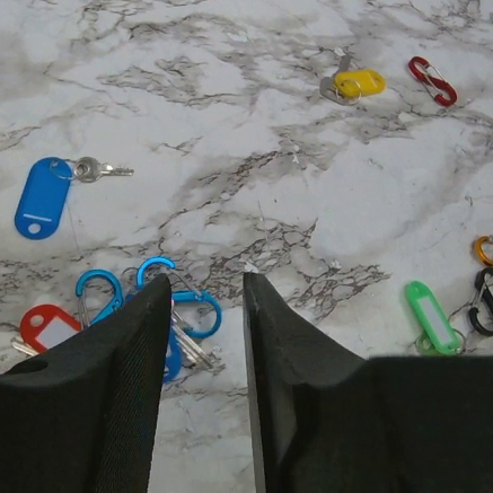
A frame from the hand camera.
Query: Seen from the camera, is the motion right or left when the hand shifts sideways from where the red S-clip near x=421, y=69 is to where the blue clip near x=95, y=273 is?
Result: Left
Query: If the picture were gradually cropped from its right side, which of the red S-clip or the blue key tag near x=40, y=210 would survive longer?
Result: The blue key tag
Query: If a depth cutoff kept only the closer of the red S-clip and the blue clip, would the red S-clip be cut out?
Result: Yes
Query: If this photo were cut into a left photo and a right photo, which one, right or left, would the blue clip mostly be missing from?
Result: Right
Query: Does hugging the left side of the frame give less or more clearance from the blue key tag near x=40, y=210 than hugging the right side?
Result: Less
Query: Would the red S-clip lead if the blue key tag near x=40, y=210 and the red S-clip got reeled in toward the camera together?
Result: No
